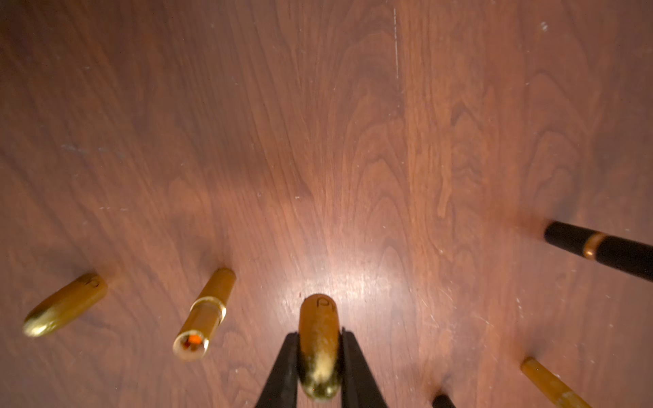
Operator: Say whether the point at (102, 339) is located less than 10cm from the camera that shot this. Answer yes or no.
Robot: No.
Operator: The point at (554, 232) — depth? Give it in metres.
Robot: Around 0.189m.
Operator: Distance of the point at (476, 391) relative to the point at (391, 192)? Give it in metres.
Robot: They're about 0.222m apart.
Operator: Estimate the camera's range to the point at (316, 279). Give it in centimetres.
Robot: I'd say 18.0cm.
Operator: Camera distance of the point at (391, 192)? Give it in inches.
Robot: Approximately 6.7in.
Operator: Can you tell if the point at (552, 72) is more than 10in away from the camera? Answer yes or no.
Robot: No.
